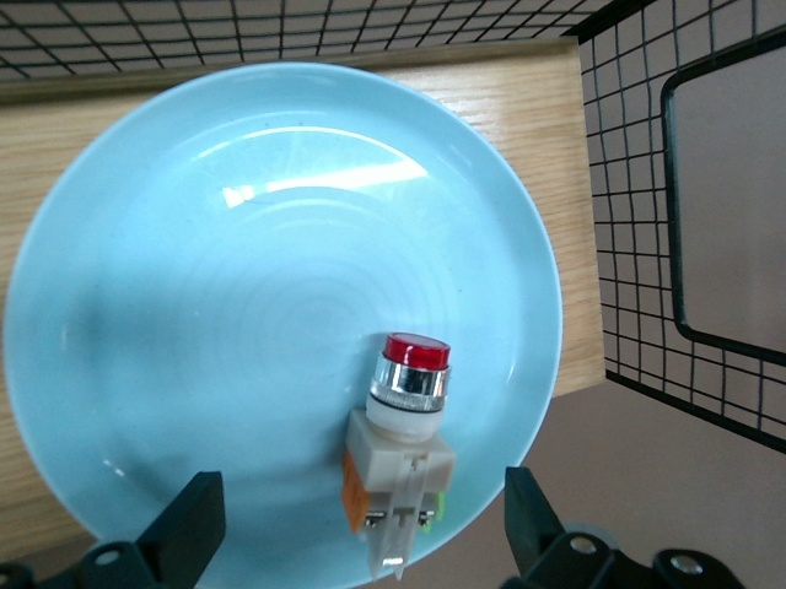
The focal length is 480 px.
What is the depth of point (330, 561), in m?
0.175
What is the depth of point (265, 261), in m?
0.169
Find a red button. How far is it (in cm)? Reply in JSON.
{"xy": [404, 443], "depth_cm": 16.7}
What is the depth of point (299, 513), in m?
0.184
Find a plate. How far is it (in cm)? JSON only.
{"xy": [246, 307], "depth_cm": 17.0}
